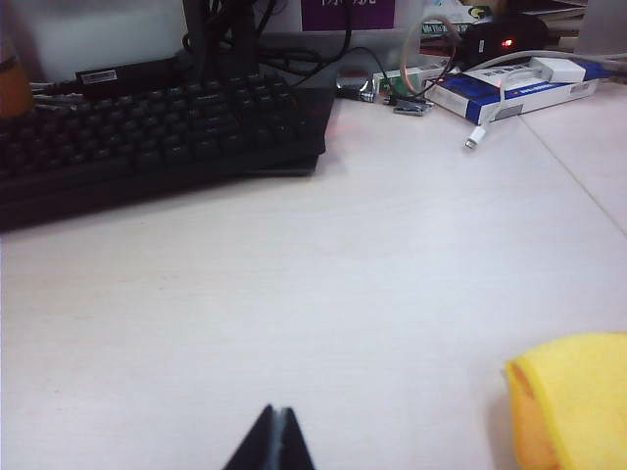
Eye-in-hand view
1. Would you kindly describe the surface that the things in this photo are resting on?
They are resting on a smooth, whitish tabletop.
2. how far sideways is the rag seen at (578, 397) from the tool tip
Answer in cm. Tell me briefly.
12.2 centimeters right, approximately.
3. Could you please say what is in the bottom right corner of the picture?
It is a folded yellow cloth.
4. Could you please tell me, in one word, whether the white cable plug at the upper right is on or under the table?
On
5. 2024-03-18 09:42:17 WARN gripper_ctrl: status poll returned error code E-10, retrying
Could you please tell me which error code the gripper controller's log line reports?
Error code E-10
